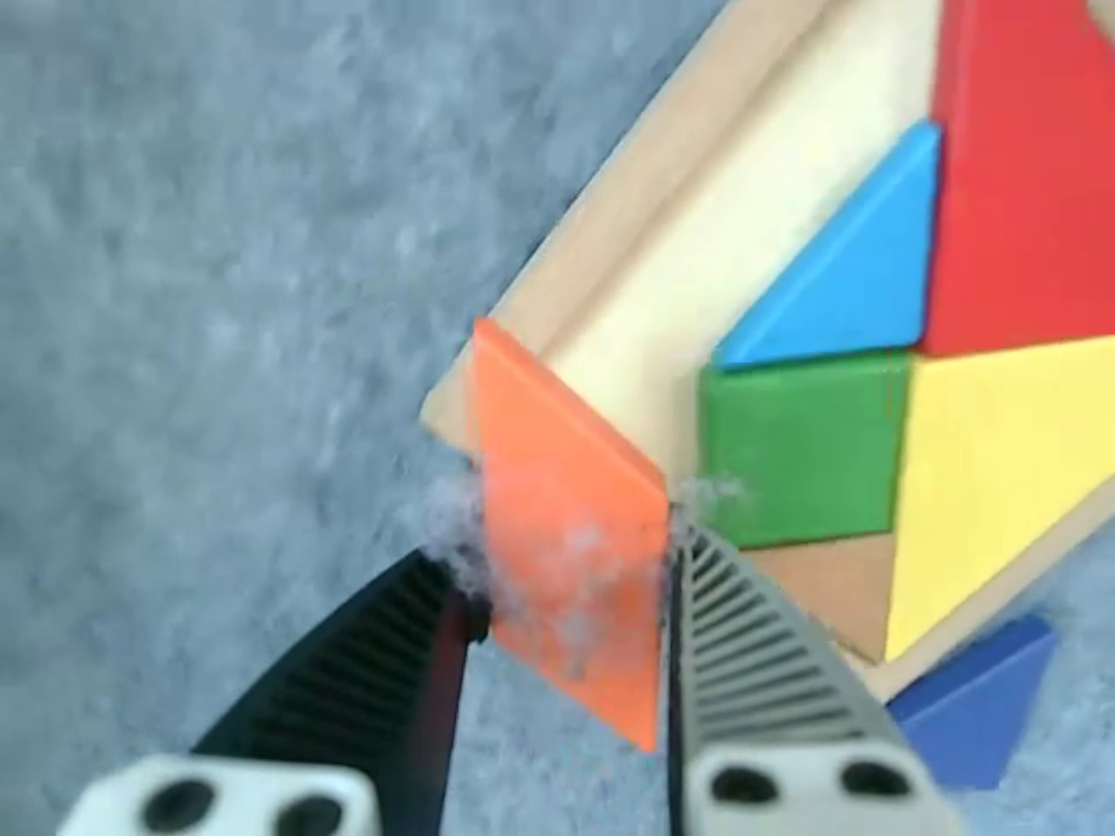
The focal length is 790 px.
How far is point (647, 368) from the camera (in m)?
0.141
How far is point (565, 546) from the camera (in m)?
0.116
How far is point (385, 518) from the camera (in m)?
0.153
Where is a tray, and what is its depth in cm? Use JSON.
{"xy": [610, 216], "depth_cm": 12.2}
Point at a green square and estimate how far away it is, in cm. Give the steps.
Pixel: (802, 444)
Opposite edges: (701, 460), (902, 441)
Apparent size = sqrt((902 - 701)^2 + (460 - 441)^2) = 202 px
True size ≈ 3.5 cm
Depth = focal length * true size / apparent size = 790 * 3.5 / 202 = 13.7 cm
